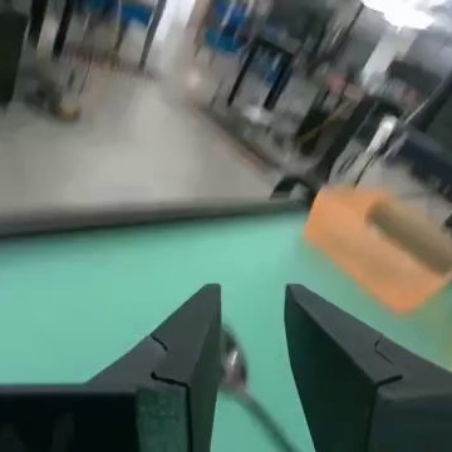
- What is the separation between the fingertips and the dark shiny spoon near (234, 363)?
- Distance is 19.9 centimeters.
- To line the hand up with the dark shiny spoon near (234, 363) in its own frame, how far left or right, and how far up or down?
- Shift 0.2 centimeters right and 13.5 centimeters down.
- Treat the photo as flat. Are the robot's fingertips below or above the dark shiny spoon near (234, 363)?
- The robot's fingertips appear above the dark shiny spoon near (234, 363) in the photo.
